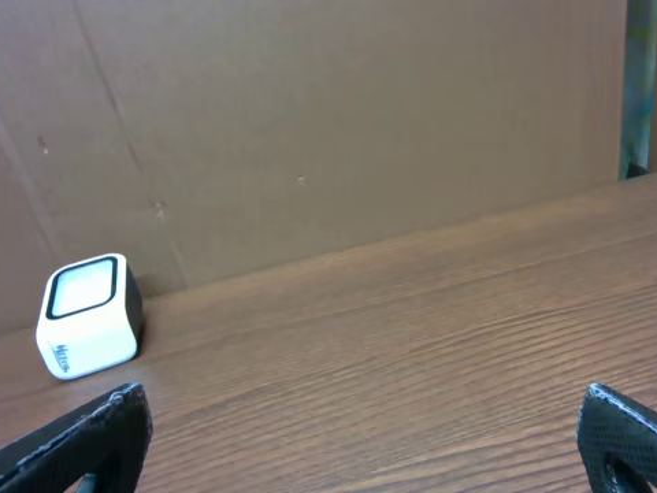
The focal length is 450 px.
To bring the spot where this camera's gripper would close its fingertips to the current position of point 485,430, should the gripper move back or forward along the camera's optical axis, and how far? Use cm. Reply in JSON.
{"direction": "forward", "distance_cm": 20.9}

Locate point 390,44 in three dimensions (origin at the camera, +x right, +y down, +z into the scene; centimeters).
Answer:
(7.9, -25.2, 54.7)

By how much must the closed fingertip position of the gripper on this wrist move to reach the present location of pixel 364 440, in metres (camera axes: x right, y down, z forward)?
(0.020, 0.107, 0.229)

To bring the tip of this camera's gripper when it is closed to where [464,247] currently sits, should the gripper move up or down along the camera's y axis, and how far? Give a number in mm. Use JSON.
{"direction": "up", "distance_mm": 34}

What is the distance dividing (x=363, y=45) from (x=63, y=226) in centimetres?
45.5

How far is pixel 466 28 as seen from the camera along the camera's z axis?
545mm

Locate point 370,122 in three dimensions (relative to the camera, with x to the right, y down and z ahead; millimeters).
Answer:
(56, -164, 584)

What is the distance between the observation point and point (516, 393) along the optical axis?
0.325 m

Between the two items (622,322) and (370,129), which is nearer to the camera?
(622,322)

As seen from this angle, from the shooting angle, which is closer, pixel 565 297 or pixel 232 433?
pixel 232 433

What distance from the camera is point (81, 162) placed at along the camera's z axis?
580mm

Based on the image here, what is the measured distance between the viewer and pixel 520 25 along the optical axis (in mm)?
548

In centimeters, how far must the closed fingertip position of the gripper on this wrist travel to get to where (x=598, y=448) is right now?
4.8

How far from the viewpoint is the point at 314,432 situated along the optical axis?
34.4 centimetres

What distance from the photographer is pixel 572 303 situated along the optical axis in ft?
1.325

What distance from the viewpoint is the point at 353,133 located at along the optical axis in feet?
1.929

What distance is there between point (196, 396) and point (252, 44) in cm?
40.0

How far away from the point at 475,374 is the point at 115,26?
536 millimetres

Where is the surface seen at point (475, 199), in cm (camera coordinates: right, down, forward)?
(21.6, -6.9, 63.6)

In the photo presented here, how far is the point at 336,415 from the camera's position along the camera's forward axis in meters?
0.354

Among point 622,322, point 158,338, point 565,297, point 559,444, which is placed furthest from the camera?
point 158,338

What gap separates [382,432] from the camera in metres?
0.326

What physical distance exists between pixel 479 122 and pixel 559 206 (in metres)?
0.163

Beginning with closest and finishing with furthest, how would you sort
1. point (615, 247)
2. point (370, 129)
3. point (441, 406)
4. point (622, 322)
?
point (441, 406), point (622, 322), point (615, 247), point (370, 129)

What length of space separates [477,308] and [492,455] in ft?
0.562

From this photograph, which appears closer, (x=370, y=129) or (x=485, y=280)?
(x=485, y=280)

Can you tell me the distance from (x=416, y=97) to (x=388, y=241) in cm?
19.8
